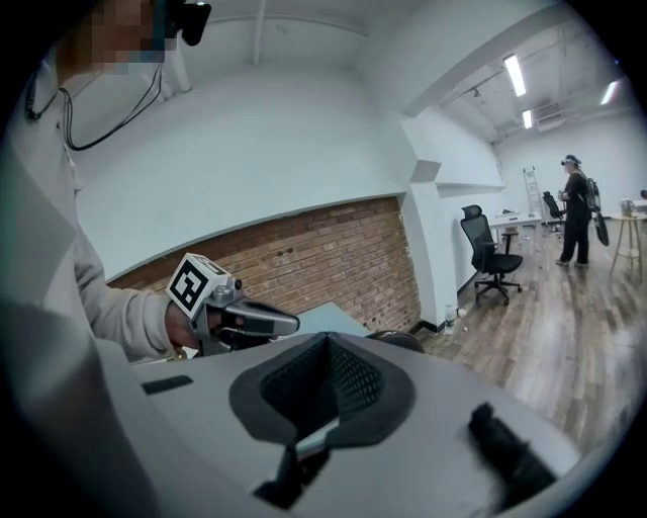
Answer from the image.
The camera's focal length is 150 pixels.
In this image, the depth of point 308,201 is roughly 911 mm.
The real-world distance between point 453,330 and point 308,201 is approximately 1752 mm.
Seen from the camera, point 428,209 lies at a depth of 1199 mm.
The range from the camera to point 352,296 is 1155 mm.
